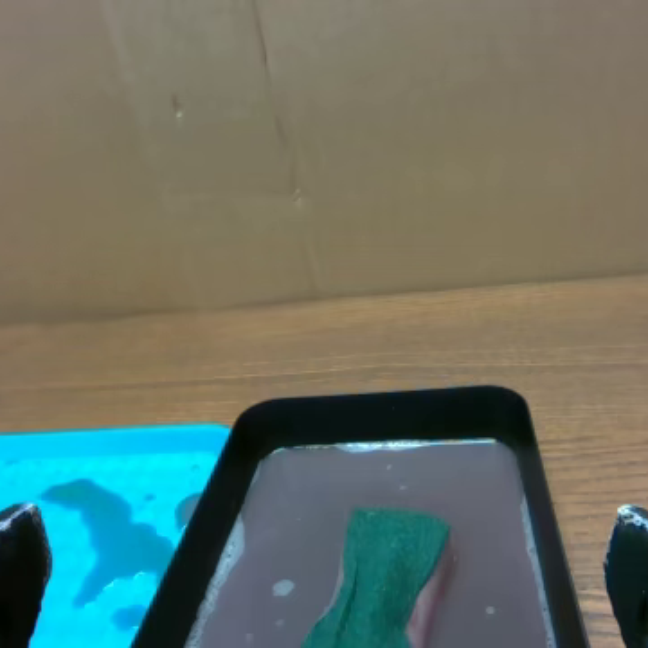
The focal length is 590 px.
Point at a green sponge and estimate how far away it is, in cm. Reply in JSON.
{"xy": [395, 539], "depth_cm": 29.1}
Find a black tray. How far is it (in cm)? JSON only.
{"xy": [470, 413], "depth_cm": 38.0}
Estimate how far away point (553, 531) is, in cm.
28.1
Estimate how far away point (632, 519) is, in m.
0.089
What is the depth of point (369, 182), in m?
0.585
